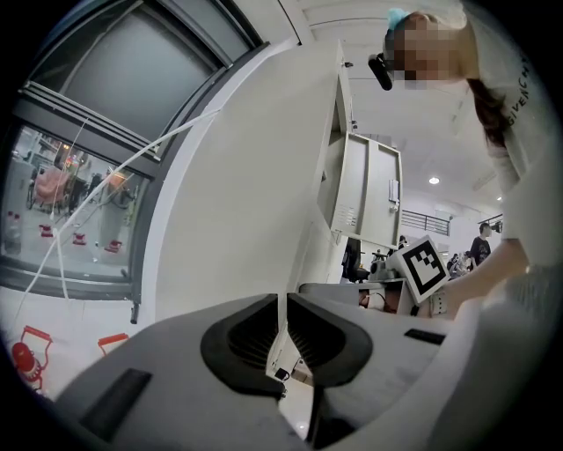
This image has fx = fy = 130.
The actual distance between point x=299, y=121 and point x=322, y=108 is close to 5 cm.
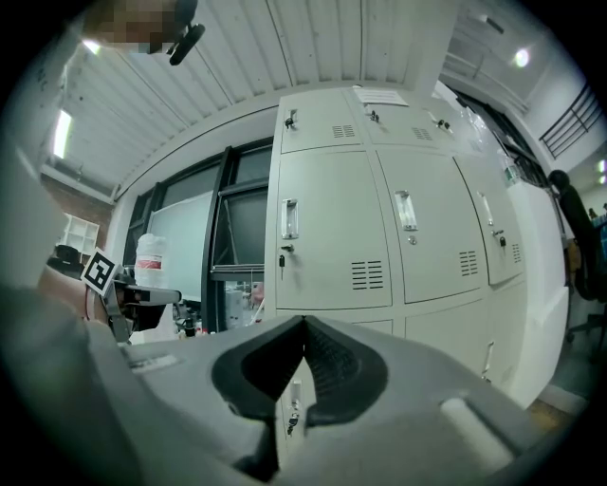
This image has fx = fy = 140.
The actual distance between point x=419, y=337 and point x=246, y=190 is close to 155 cm.
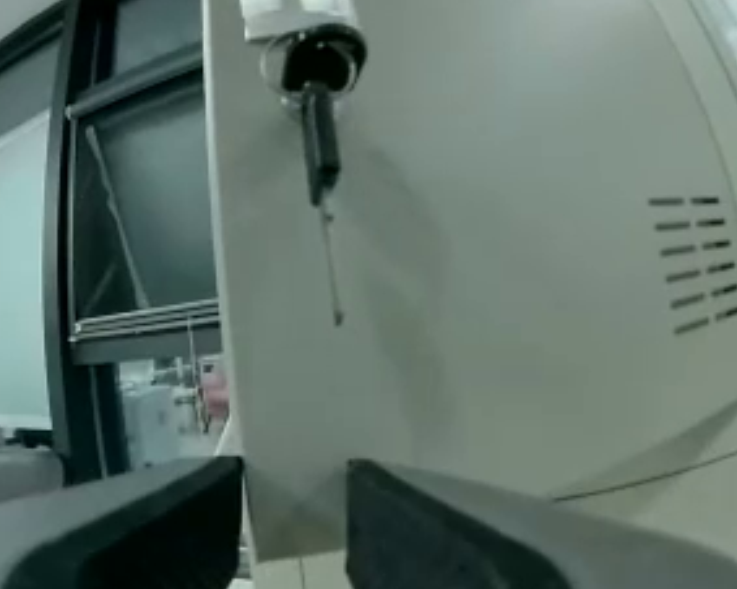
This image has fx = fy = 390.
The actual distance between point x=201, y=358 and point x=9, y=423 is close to 100 cm.
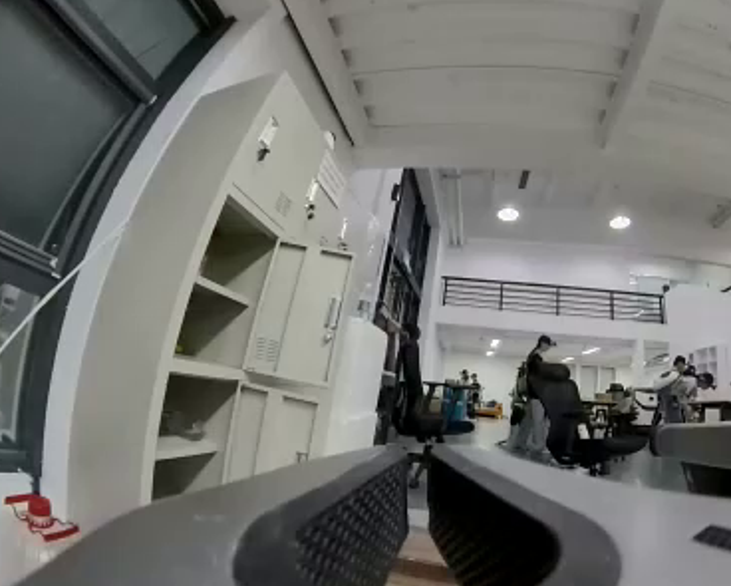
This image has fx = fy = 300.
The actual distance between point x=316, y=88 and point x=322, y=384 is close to 188 cm.
